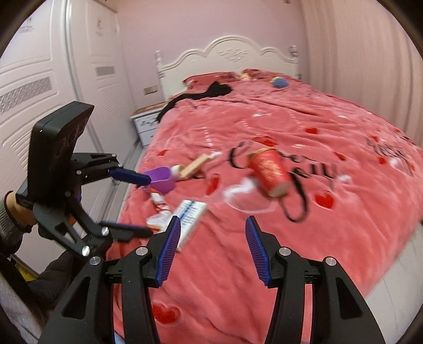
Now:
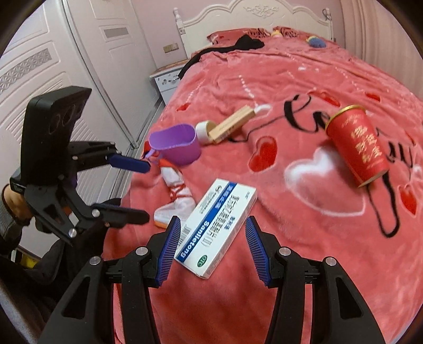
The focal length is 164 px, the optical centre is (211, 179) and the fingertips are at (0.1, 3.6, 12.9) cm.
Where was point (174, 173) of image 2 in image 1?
[159, 196]
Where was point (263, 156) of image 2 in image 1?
[212, 185]
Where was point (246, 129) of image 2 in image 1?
[203, 169]
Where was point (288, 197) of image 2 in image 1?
[225, 206]
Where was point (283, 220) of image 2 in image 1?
[222, 219]
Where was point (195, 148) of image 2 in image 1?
[171, 182]
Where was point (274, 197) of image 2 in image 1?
[217, 207]
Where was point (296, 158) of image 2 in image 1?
[231, 184]
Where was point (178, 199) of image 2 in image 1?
[162, 211]
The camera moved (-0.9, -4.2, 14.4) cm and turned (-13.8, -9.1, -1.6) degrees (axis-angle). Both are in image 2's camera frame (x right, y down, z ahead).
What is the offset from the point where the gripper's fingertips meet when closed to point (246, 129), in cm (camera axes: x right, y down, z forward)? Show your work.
In image 1: (203, 169)
Lens distortion: small
Without the rotation = (203, 169) rotated by (13.8, 9.1, 1.6) degrees = (230, 128)
Disparity in x = 230 - 246 = -16 px
Pixels from centre = 230 - 211 = 19 px
Depth = (focal length * move right - pixels from centre * move ahead) / disparity = (164 * (-0.9) - 19 * 14.4) / (-16) = (-147.6 - 273.6) / (-16) = -421.2 / (-16) = 26.3 cm
Right of the camera ≈ 6.0 cm
Down from the camera ≈ -8.5 cm
Offset = (right, down, depth) - fingertips = (6.0, -8.5, 26.3) - (0.1, 3.6, 12.9) = (5.9, -12.1, 13.4) cm
Between the fingers? no
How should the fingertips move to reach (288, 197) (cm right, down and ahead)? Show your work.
In image 1: (225, 206)
Lens distortion: too large to triangulate
Estimated depth ≈ 16.7 cm
Right of the camera ≈ 8.6 cm
Down from the camera ≈ 2.0 cm
Offset = (right, down, depth) - fingertips = (8.6, 2.0, 16.7) - (0.1, 3.6, 12.9) = (8.5, -1.6, 3.8) cm
Between the fingers? no
